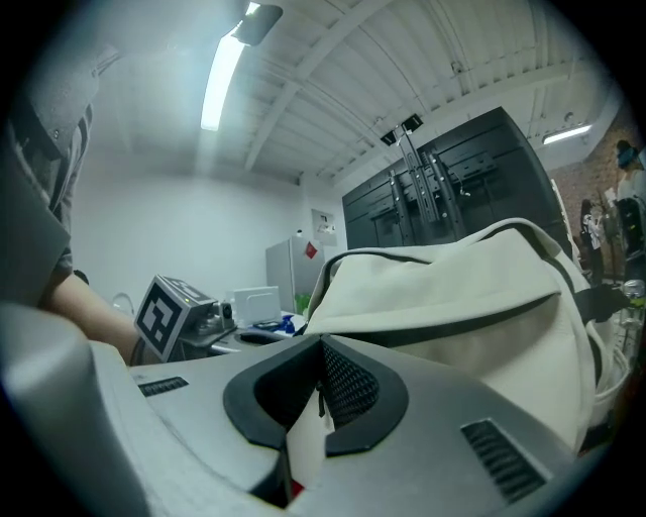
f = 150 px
Operator: How far is the spot at [277, 125] from the spot at [304, 160] in m? Just the number.
Robot: 0.76
Operator: How far is the spot at [417, 179] from the spot at [337, 234] in m? Just the number.
Robot: 2.09
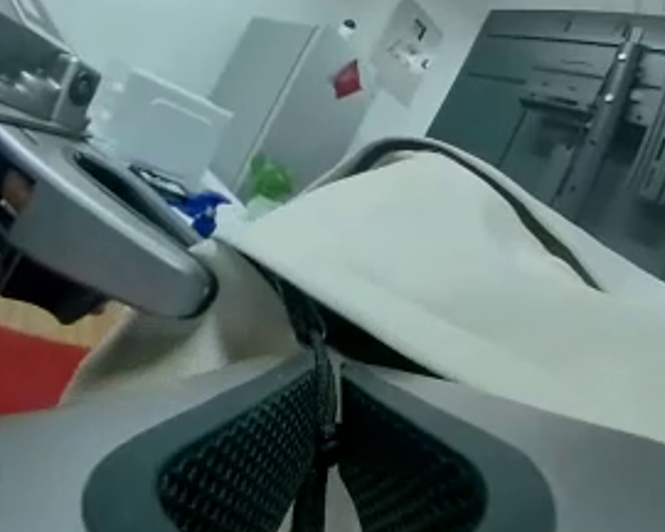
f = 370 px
Operator: How far is the spot at [264, 48] from the spot at [13, 365] in m? Just the number.
Robot: 1.61
Operator: How far is the spot at [70, 188] from the spot at [171, 134] in m? Just the number.
Robot: 0.91
